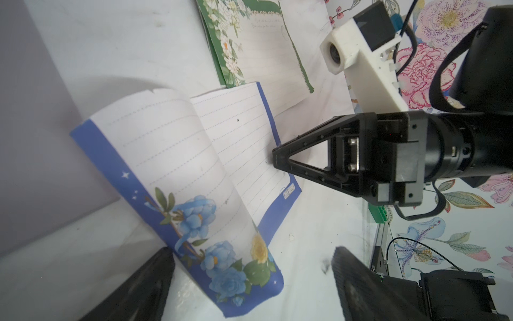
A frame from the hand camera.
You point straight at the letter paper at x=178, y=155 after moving 0.039 m to the left and 0.047 m up.
